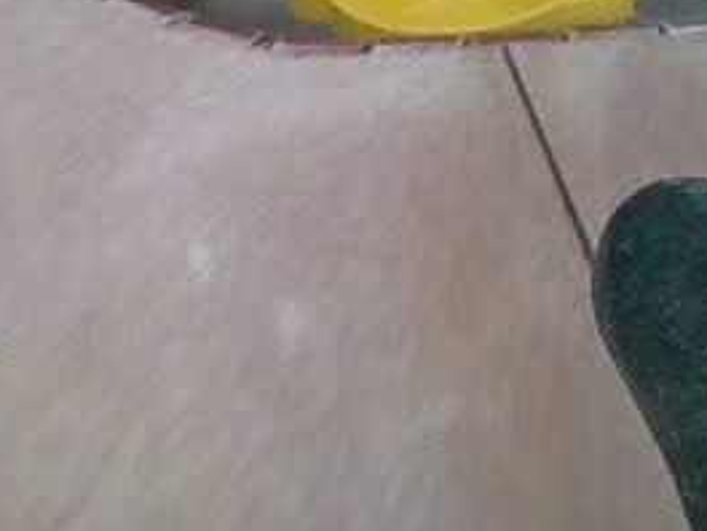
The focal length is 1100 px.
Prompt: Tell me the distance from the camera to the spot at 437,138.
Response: 20.1 cm

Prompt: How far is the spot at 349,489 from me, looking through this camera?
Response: 14.6 cm

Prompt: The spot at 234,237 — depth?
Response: 18.1 cm

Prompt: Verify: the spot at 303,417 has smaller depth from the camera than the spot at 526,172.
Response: yes

